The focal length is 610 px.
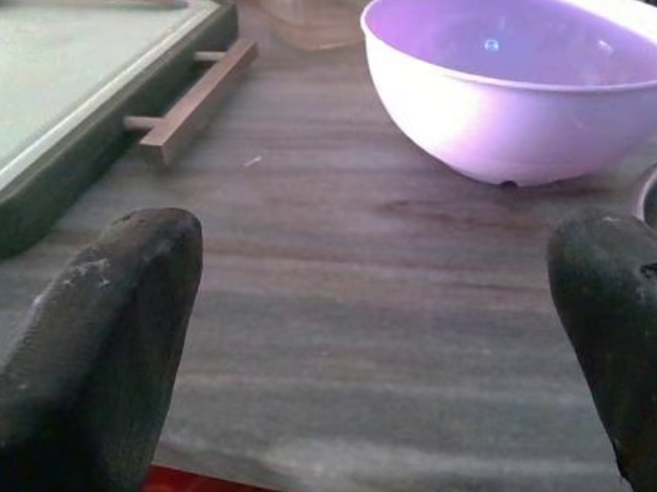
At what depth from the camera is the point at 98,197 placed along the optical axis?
9.93 inches

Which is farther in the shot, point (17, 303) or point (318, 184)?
point (318, 184)

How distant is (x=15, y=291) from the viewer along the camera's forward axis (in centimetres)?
20.9

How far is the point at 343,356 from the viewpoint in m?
0.185

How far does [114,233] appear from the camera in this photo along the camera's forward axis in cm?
8.5

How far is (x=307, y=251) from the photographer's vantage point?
224 mm

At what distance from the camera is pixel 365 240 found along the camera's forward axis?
0.228 m

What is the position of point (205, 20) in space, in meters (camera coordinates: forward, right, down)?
(0.379, -0.080, -0.146)

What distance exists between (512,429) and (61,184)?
0.623 ft

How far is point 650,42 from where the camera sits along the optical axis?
9.90 inches

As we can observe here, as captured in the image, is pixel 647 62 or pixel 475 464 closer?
pixel 475 464

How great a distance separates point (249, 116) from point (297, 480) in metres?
0.200

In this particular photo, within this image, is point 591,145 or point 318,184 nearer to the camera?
point 591,145

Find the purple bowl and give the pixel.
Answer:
(528, 74)

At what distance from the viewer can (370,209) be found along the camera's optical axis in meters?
0.243

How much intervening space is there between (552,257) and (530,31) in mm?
228

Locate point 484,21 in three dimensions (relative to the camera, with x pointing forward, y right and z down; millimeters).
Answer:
(293, 79, -114)
